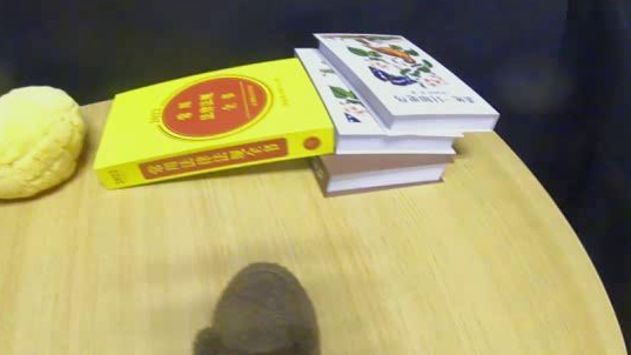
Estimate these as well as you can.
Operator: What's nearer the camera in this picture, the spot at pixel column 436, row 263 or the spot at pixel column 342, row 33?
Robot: The spot at pixel column 436, row 263.
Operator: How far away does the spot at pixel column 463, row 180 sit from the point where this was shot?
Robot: ~46.3 centimeters.
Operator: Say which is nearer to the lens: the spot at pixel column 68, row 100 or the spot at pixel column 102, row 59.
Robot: The spot at pixel column 68, row 100.
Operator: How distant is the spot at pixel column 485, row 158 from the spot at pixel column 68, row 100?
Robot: ~54.3 centimeters.
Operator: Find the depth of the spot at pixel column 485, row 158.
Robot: ~50.5 centimeters.
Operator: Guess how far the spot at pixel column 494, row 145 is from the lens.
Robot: ~53.2 centimeters.
